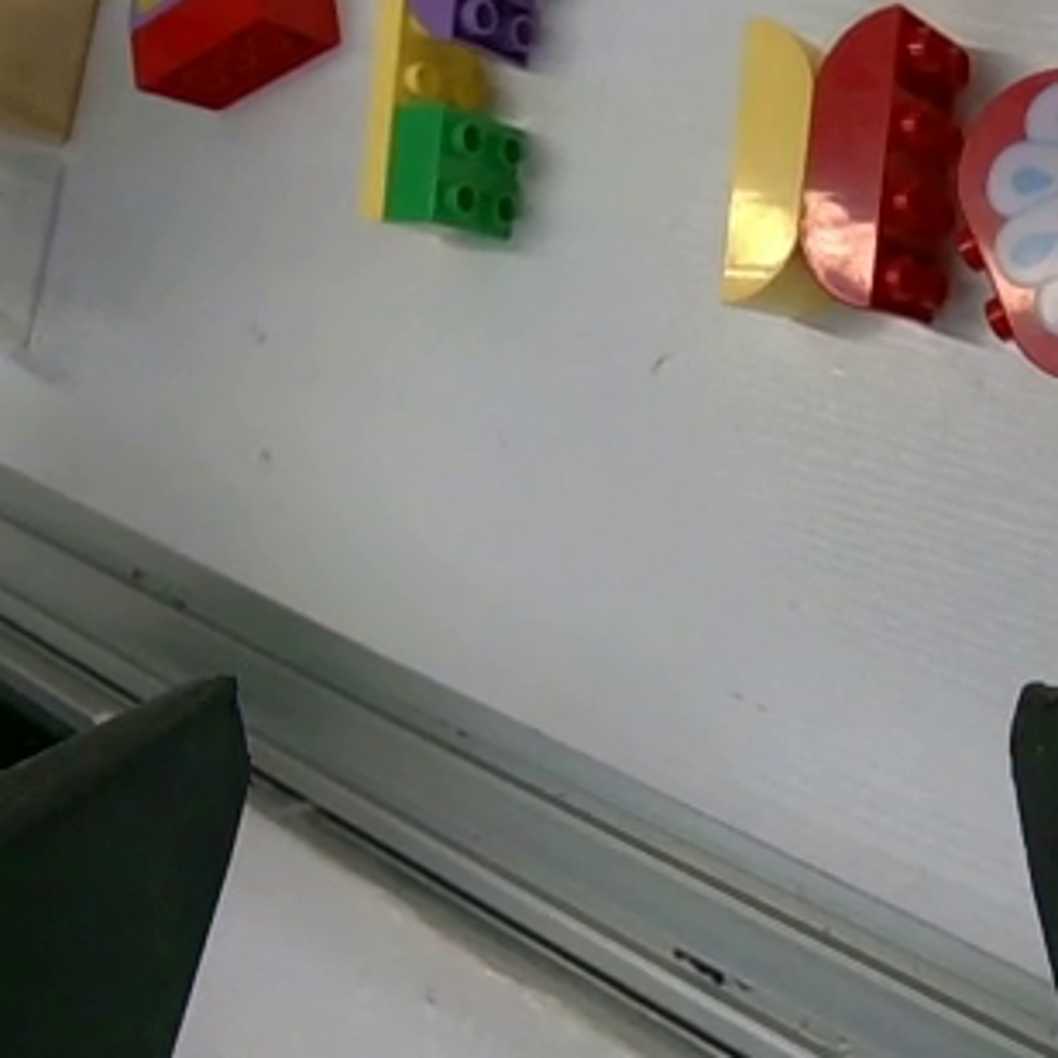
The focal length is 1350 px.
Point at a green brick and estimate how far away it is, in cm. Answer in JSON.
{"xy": [458, 173], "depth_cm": 35.8}
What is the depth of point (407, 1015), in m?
0.408
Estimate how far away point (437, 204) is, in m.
0.354
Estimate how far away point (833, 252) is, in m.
0.285
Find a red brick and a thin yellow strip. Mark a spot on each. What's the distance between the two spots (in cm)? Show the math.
Red brick: pixel (887, 156), depth ≈ 27.7 cm
Thin yellow strip: pixel (389, 70), depth ≈ 36.2 cm
Offset in the image plane ≈ 13.0 cm
Depth offset = 36.2 - 27.7 = 8.5 cm
Distance = √(offset in the image plane² + depth offset²) = √(13.0² + 8.5²) = 15.5 cm
